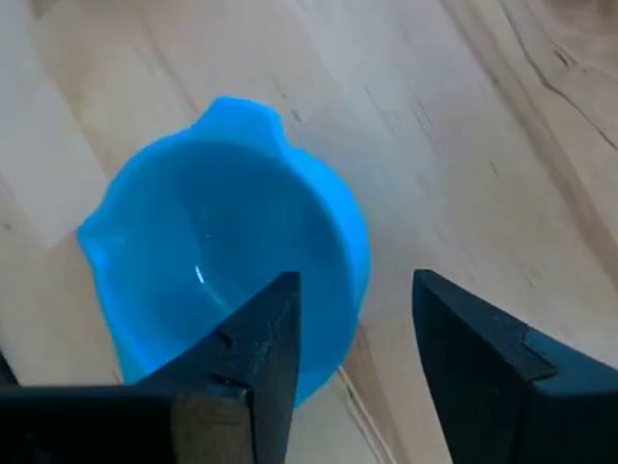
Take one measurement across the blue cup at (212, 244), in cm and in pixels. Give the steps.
Real size ~ 7.7 cm
Edges: (80, 227), (367, 264)
Size in the image = sqrt((367 - 80)**2 + (264 - 227)**2) = 289 px
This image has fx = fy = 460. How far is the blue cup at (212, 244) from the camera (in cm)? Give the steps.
Depth = focal length * real size / size in the image = 460 * 7.7 / 289 = 12.3 cm
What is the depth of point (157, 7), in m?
0.150
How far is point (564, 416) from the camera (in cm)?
5.2
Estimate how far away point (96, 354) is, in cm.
18.2
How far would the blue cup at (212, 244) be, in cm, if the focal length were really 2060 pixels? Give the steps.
Depth = focal length * real size / size in the image = 2060 * 7.7 / 289 = 54.9 cm
